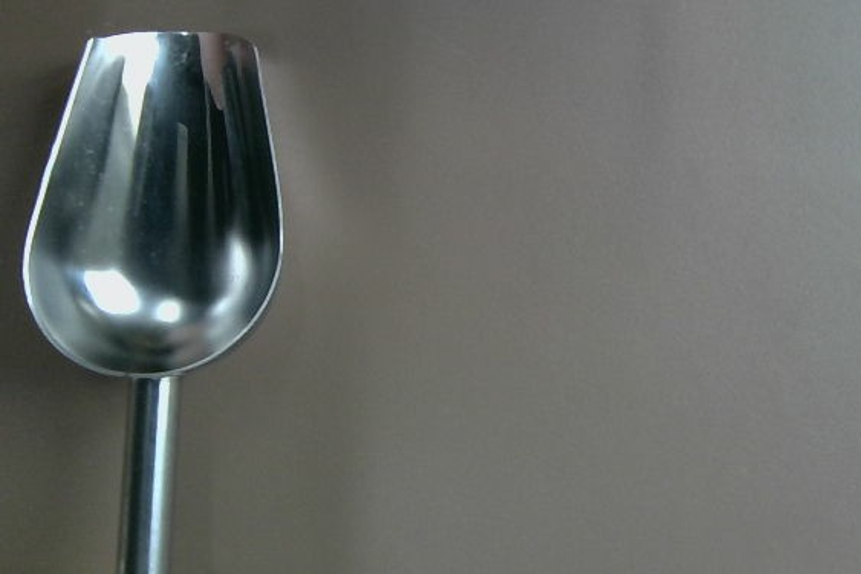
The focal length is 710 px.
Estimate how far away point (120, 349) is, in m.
0.27
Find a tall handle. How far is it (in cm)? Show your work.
Location: (147, 478)
Endpoints: (124, 486), (171, 489)
Apparent size = √((171 − 124)² + (489 − 486)²) = 47 px
Real size ≈ 1.7 cm
Distance = focal length × real size ÷ apparent size = 710 × 1.7 ÷ 47 = 25.7 cm
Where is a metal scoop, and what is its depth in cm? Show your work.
Location: (155, 251)
Endpoints: (23, 275), (241, 336)
Apparent size = √((241 − 23)² + (336 − 275)²) = 226 px
Real size ≈ 8.4 cm
Distance = focal length × real size ÷ apparent size = 710 × 8.4 ÷ 226 = 26.4 cm
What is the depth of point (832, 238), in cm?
32.5
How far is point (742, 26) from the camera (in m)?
0.32
